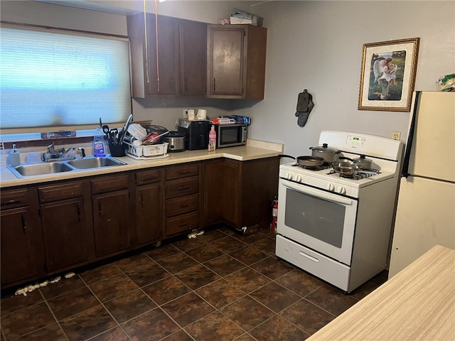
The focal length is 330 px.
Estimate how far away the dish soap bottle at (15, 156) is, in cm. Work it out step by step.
Opposite edges: (13, 144), (15, 166)
Actual size ≈ 18.8 cm
Size in the image = √((15 − 13)² + (166 − 144)²) = 22 px
Depth = focal length × actual size / size in the image = 330 × 18.8 / 22 = 282.0 cm
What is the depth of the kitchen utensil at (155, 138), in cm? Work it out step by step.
Opposite edges: (142, 143), (169, 131)
Actual size ≈ 28.7 cm
Size in the image = √((169 − 142)² + (143 − 131)²) = 30 px
Depth = focal length × actual size / size in the image = 330 × 28.7 / 30 = 315.7 cm
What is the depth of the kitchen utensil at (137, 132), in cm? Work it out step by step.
Opposite edges: (129, 125), (145, 137)
Actual size ≈ 19.9 cm
Size in the image = √((145 − 129)² + (137 − 125)²) = 20 px
Depth = focal length × actual size / size in the image = 330 × 19.9 / 20 = 328.3 cm
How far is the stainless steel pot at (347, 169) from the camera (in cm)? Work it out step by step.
Opposite edges: (332, 165), (359, 169)
Actual size ≈ 21.3 cm
Size in the image = √((359 − 332)² + (169 − 165)²) = 27 px
Depth = focal length × actual size / size in the image = 330 × 21.3 / 27 = 260.3 cm
